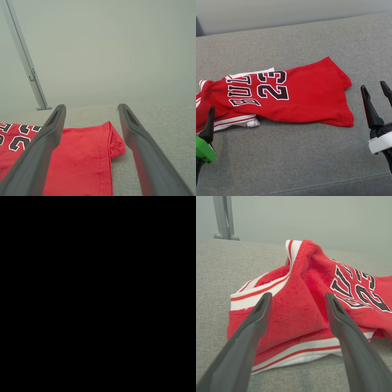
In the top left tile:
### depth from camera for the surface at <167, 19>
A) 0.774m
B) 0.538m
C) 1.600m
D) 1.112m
B)

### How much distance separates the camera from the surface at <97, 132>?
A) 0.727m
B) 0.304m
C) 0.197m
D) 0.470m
B)

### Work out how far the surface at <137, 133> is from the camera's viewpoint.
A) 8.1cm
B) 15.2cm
A)

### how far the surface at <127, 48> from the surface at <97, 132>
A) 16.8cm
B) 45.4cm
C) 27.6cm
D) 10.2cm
B)

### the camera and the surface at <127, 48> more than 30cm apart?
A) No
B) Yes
B)

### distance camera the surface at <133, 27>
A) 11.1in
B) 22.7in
B)

